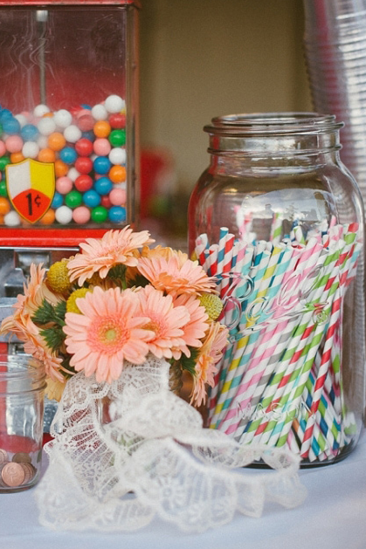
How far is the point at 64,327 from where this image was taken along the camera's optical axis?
75cm

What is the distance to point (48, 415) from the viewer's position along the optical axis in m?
0.93

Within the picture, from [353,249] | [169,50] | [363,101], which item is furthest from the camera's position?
[169,50]

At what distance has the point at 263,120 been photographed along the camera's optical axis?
2.95ft

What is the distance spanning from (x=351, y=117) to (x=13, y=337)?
52cm

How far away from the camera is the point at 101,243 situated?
819mm

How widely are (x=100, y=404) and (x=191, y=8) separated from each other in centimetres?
370

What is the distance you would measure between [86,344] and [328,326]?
0.28 meters

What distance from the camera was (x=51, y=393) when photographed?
0.84 meters

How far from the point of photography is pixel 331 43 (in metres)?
1.05

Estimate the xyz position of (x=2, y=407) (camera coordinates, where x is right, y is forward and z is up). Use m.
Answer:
(-0.18, 0.83, -0.14)

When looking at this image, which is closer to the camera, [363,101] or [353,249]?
[353,249]

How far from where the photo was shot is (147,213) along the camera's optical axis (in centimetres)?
370

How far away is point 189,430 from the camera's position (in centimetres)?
74

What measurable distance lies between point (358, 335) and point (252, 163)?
0.24m

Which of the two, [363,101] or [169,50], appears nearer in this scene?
[363,101]

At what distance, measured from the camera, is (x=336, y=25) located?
1.04 metres

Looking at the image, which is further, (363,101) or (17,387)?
(363,101)

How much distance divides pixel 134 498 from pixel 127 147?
431 millimetres

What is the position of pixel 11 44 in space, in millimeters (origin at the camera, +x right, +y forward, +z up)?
(-210, 985, 282)

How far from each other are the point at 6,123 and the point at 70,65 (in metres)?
0.11

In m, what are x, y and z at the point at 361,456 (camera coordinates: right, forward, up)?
(0.20, 0.93, -0.21)

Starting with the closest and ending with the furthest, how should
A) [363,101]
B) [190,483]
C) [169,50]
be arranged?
[190,483]
[363,101]
[169,50]
